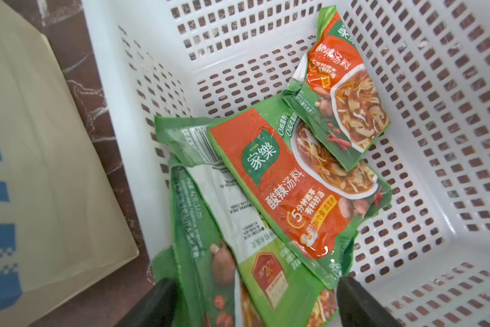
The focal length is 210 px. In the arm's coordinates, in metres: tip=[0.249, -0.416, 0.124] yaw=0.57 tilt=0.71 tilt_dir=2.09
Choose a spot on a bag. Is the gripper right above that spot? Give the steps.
Bag: at (330, 94)
Where the gripper would land: (255, 277)
Gap right in the image ≈ 0.081 m
Gap up in the image ≈ 0.147 m
Image right, in the arm's axes = (cos(yaw), sin(yaw)) = (cos(0.57), sin(0.57)) = (0.842, 0.540)
Image up, in the arm's axes = (-sin(yaw), cos(yaw)) = (-0.540, 0.842)
Move = gap right × image right + gap up × image up = 0.081 × (0.842, 0.540) + 0.147 × (-0.540, 0.842) = (-0.011, 0.168) m
Goal = tip + move = (0.249, -0.416) + (-0.011, 0.168) = (0.238, -0.248) m
Length of the move = √((-0.011)² + 0.168²) = 0.168 m
Lined up (within 0.02 m)? 0.168 ≥ 0.02, so no
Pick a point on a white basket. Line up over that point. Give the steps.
White basket: at (198, 50)
Where the gripper would land: (255, 277)
Gap right in the image ≈ -0.058 m
Gap up in the image ≈ 0.196 m
Image right, in the arm's axes = (cos(yaw), sin(yaw)) = (cos(0.57), sin(0.57)) = (0.842, 0.540)
Image up, in the arm's axes = (-sin(yaw), cos(yaw)) = (-0.540, 0.842)
Move = gap right × image right + gap up × image up = -0.058 × (0.842, 0.540) + 0.196 × (-0.540, 0.842) = (-0.155, 0.134) m
Goal = tip + move = (0.249, -0.416) + (-0.155, 0.134) = (0.094, -0.282) m
Length of the move = √((-0.155)² + 0.134²) = 0.205 m
Lined up already (within 0.02 m)? 0.205 ≥ 0.02, so no
